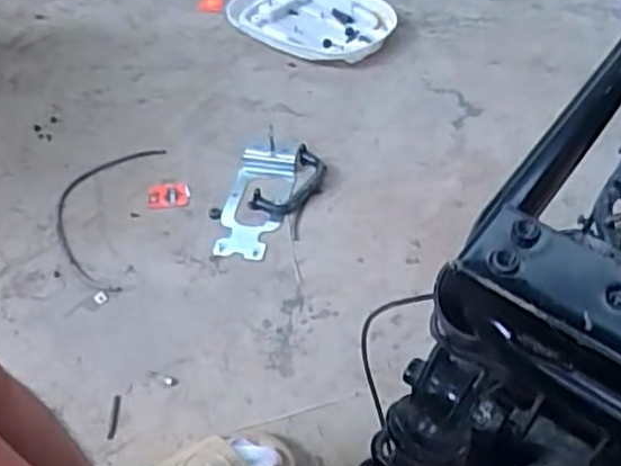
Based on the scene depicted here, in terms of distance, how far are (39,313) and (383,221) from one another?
0.55 m

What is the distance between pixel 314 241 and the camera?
1.12 meters

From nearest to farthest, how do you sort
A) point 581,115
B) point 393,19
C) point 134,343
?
point 581,115
point 134,343
point 393,19

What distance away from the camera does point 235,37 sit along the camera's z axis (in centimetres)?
153.1

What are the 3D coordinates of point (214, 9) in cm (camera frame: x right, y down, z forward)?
(-21.3, -49.4, 158.5)

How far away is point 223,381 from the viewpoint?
0.95m

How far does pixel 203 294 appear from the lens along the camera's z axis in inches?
41.96

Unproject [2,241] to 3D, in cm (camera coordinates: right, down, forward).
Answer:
(-48.5, 1.3, 112.8)

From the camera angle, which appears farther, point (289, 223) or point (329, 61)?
point (329, 61)

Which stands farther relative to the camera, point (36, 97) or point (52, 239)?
point (36, 97)

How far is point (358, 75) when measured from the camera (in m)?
1.42

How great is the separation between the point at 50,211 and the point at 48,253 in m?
0.10

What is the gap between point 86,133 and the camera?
4.295 ft

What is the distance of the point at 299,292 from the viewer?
1.05 metres

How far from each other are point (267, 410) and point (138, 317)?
252mm

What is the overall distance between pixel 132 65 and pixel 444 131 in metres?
0.64

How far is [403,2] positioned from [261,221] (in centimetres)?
70.3

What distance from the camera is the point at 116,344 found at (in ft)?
3.31

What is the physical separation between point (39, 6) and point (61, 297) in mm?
815

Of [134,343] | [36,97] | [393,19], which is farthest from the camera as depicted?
[393,19]

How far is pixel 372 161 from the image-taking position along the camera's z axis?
1.28 metres

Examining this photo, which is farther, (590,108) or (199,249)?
(199,249)

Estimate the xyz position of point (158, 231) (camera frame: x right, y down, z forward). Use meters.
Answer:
(-0.245, -0.003, 1.151)
